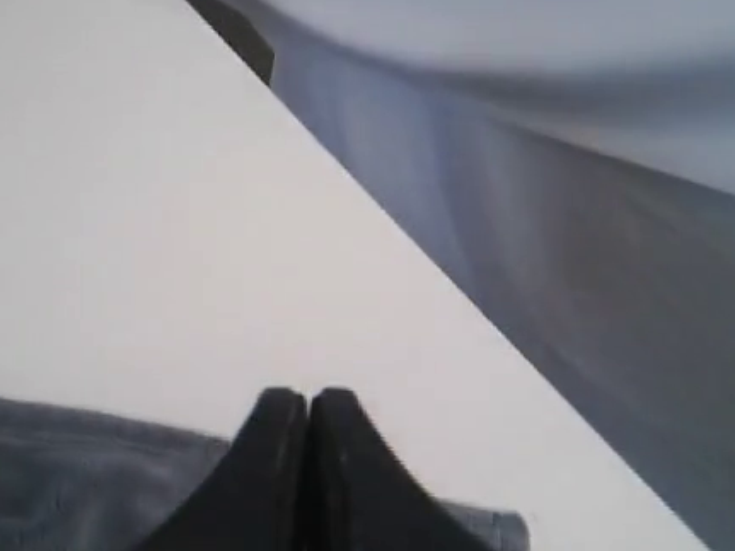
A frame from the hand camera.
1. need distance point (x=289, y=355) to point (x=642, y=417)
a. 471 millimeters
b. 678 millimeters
b. 678 millimeters
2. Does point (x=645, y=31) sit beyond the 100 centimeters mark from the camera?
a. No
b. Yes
a. No
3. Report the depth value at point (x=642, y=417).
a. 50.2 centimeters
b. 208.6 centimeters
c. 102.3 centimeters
c. 102.3 centimeters
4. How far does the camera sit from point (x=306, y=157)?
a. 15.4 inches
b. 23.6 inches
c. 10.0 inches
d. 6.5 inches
b. 23.6 inches
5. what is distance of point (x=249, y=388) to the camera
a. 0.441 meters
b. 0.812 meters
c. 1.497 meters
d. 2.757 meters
a. 0.441 meters
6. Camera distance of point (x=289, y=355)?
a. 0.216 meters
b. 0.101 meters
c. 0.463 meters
c. 0.463 meters
